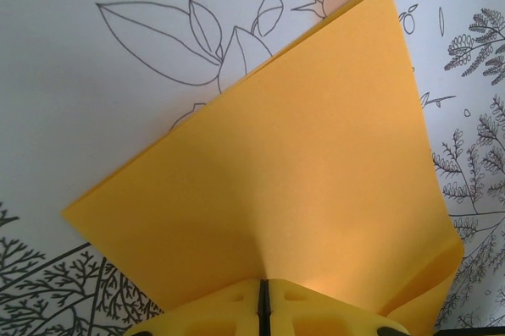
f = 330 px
| gripper lateral delta to the flower-printed table cover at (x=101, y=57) | 1.3 inches to the left |
| wrist-cam fingertip alignment to the paper at (x=274, y=185) | 0.1 inches to the right, 1.2 inches up |
| remaining fingertip advance to the paper at (x=274, y=185) | 0.3 inches |
